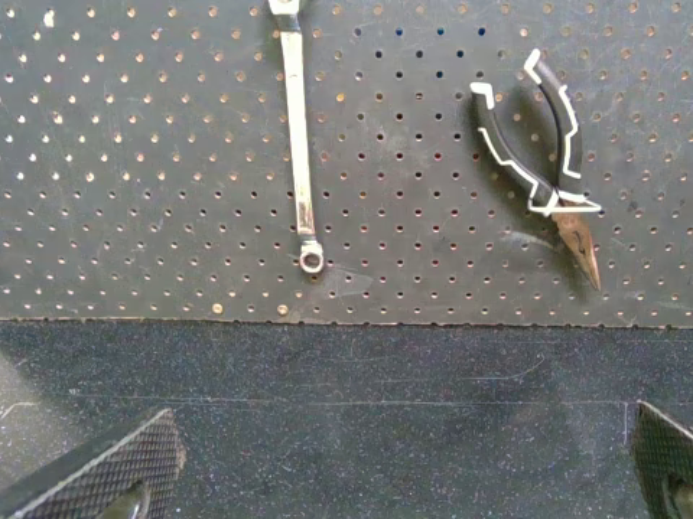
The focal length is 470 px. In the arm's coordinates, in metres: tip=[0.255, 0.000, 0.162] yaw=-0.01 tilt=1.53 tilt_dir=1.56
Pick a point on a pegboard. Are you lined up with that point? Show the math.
Pegboard: at (120, 208)
Where the gripper would land if lowered straight down: below the picture
Offset right in the picture ≈ -0.216 m
Offset up in the picture ≈ 0.237 m
Picture right, in the arm's axes = (cos(yaw), sin(yaw)) = (cos(-0.01), sin(-0.01)) = (1.000, -0.010)
Picture up, in the arm's axes = (-sin(yaw), cos(yaw)) = (0.010, 1.000)
Move = offset right × picture right + offset up × picture up = -0.216 × (1.000, -0.010) + 0.237 × (0.010, 1.000) = (-0.214, 0.239) m
Target = tip + move = (0.255, 0.000) + (-0.214, 0.239) = (0.041, 0.239) m
Distance to move = √((-0.214)² + 0.239²) = 0.321 m
Lined up (within 0.02 m)? 0.321 ≥ 0.02, so no
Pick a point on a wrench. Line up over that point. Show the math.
Wrench: at (296, 137)
Where the gripper would land if lowered straight down: below the picture
Offset right in the picture ≈ -0.081 m
Offset up in the picture ≈ 0.243 m
Picture right, in the arm's axes = (cos(yaw), sin(yaw)) = (cos(-0.01), sin(-0.01)) = (1.000, -0.010)
Picture up, in the arm's axes = (-sin(yaw), cos(yaw)) = (0.010, 1.000)
Move = offset right × picture right + offset up × picture up = -0.081 × (1.000, -0.010) + 0.243 × (0.010, 1.000) = (-0.079, 0.244) m
Target = tip + move = (0.255, 0.000) + (-0.079, 0.244) = (0.176, 0.244) m
Distance to move = √((-0.079)² + 0.244²) = 0.256 m
Lined up before the move (within 0.02 m)? 0.256 ≥ 0.02, so no
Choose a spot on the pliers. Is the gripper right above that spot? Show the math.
Pliers: at (556, 201)
Where the gripper would land if lowered straight down: below the picture
Offset right in the picture ≈ 0.091 m
Offset up in the picture ≈ 0.223 m
Picture right, in the arm's axes = (cos(yaw), sin(yaw)) = (cos(-0.01), sin(-0.01)) = (1.000, -0.010)
Picture up, in the arm's axes = (-sin(yaw), cos(yaw)) = (0.010, 1.000)
Move = offset right × picture right + offset up × picture up = 0.091 × (1.000, -0.010) + 0.223 × (0.010, 1.000) = (0.093, 0.222) m
Target = tip + move = (0.255, 0.000) + (0.093, 0.222) = (0.348, 0.222) m
Distance to move = √(0.093² + 0.222²) = 0.241 m
Lined up (within 0.02 m)? 0.241 ≥ 0.02, so no
